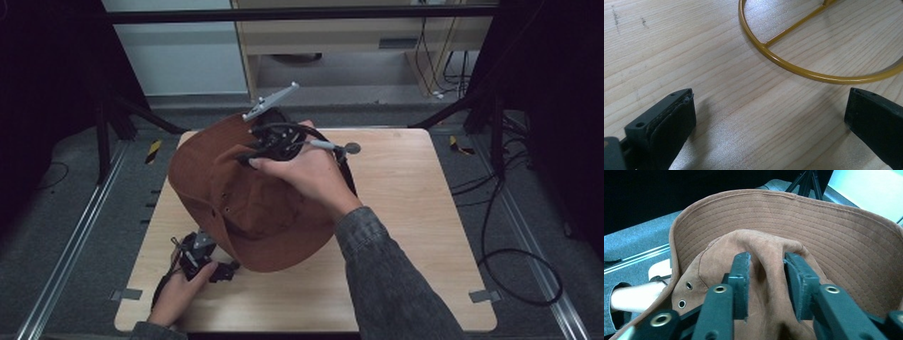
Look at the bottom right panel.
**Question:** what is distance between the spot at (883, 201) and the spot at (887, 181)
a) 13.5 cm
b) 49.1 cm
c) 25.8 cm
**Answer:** a)

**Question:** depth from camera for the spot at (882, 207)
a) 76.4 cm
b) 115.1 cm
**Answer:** b)

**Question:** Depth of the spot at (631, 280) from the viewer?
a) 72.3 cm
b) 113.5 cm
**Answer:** b)

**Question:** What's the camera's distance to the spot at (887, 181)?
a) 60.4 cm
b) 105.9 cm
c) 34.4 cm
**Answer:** b)

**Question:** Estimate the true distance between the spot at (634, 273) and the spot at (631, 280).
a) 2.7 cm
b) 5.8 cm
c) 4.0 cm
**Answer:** b)

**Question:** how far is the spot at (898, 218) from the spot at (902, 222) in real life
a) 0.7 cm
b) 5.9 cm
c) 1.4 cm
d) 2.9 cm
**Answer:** d)

